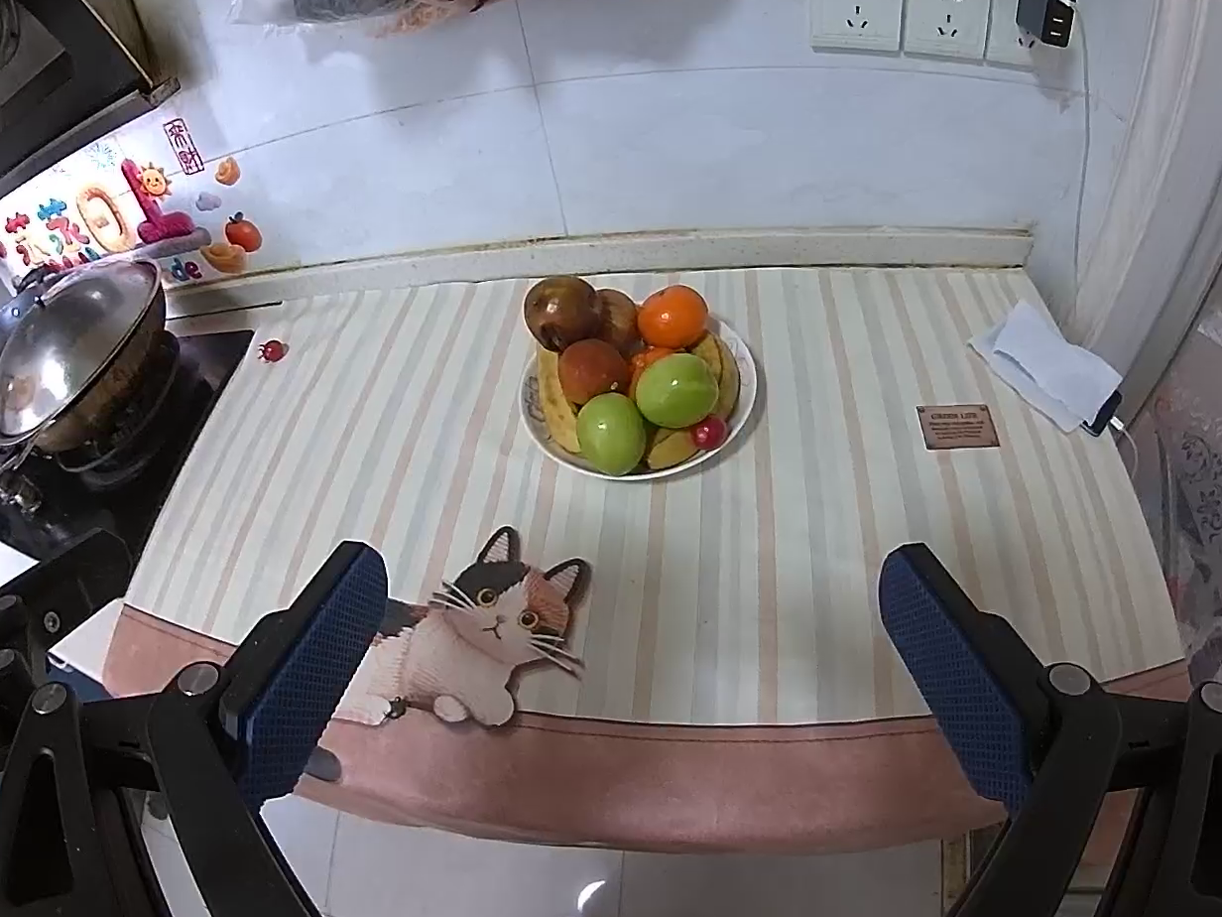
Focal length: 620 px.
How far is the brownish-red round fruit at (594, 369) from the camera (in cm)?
49.4
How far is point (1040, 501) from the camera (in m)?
0.429
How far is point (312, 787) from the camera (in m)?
0.358
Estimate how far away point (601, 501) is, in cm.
49.4
